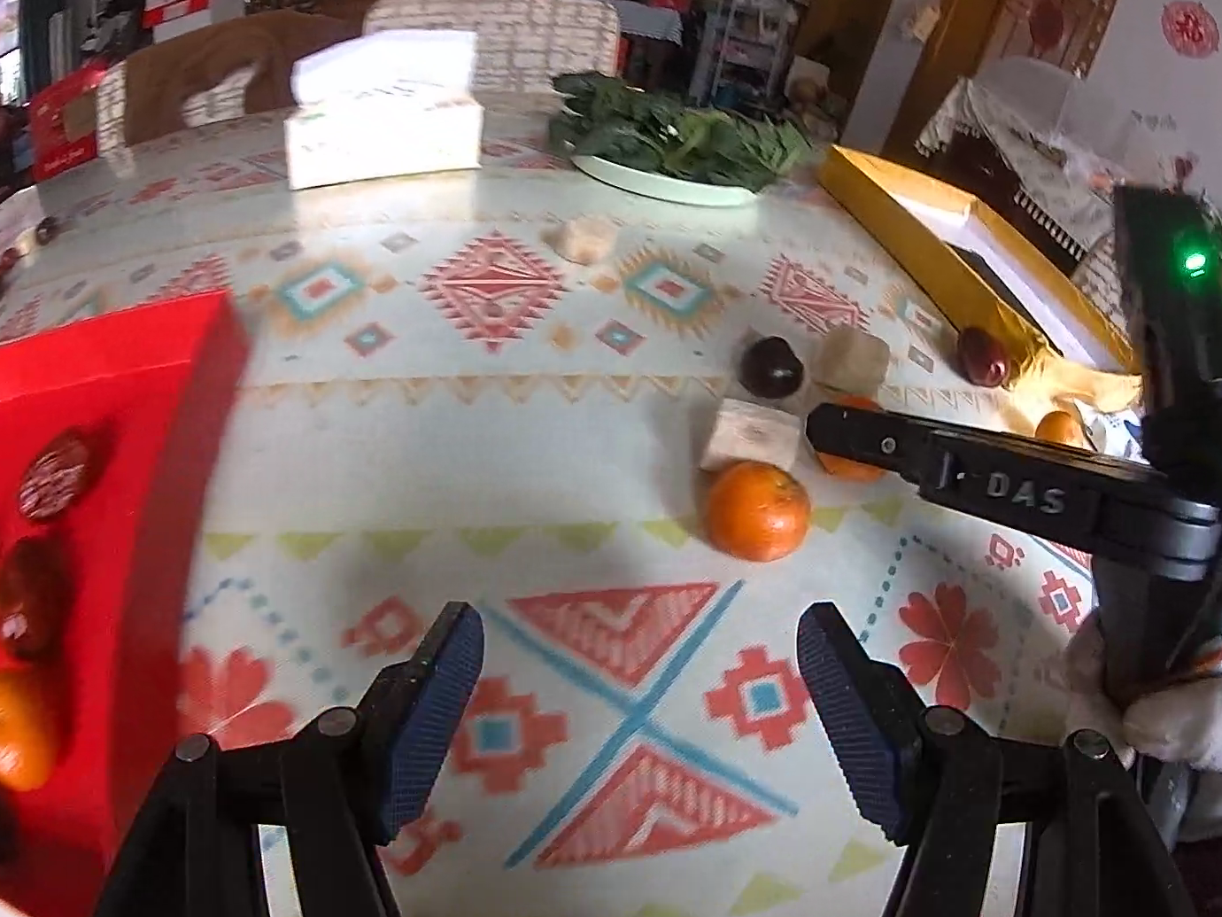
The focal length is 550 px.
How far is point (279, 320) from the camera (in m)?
0.21
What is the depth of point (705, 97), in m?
3.19
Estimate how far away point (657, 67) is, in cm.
284.8
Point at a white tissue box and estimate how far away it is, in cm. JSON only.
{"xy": [375, 135], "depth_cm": 28.6}
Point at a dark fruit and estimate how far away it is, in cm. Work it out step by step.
Location: (769, 375)
Edge pixels: (752, 344), (787, 396)
Span in the image = sqrt((787 - 752)^2 + (396 - 344)^2) = 63 px
Real span: about 2.7 cm
Depth = focal length * real span / span in the image = 550 * 2.7 / 63 = 23.6 cm
